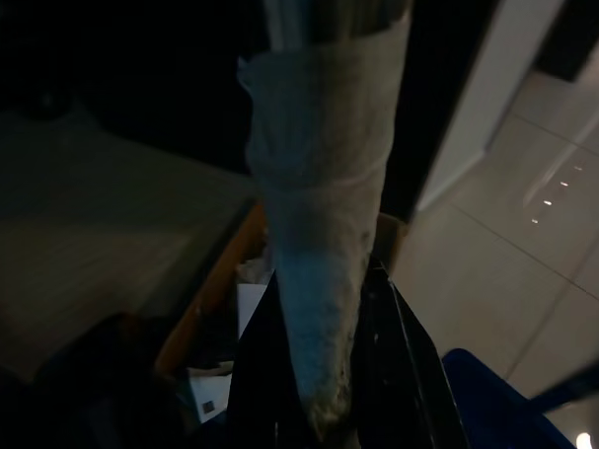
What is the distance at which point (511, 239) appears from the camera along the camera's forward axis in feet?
3.06

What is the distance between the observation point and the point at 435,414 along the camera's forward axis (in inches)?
2.39

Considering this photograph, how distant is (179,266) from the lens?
31.46 inches

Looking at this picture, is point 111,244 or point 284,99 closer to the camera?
point 284,99

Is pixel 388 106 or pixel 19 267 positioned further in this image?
pixel 19 267

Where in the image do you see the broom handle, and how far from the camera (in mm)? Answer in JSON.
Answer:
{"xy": [323, 261], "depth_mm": 57}

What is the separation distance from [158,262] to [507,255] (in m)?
0.77

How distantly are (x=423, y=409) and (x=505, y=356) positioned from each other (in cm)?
81.7

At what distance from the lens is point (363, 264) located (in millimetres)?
61

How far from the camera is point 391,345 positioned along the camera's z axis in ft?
0.22

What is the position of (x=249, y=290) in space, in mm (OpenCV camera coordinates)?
(-81, 108, 644)

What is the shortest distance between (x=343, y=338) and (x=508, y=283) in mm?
923

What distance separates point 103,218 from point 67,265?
0.12 meters

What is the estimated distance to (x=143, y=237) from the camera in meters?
0.84

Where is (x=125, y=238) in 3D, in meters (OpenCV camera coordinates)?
(-0.368, 0.030, 0.841)

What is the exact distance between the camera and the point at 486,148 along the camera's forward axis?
1096 millimetres

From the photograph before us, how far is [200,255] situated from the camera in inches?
32.02
